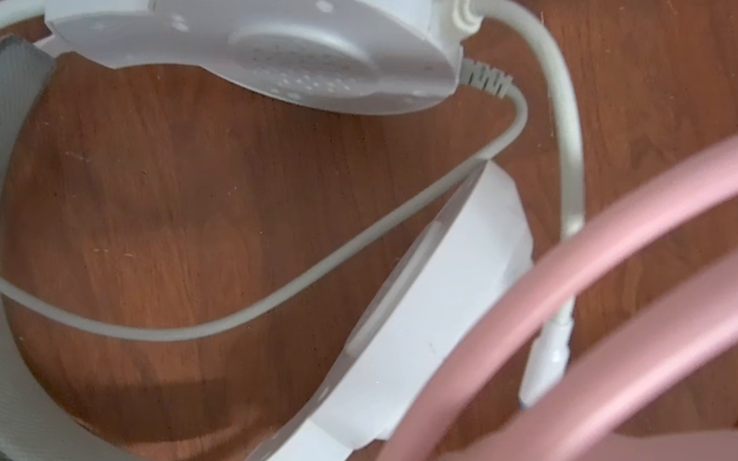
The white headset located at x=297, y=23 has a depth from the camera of 16.6 cm.
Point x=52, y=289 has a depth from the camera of 21.8 cm.
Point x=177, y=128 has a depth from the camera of 23.4 cm.
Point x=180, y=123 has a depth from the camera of 23.5 cm.
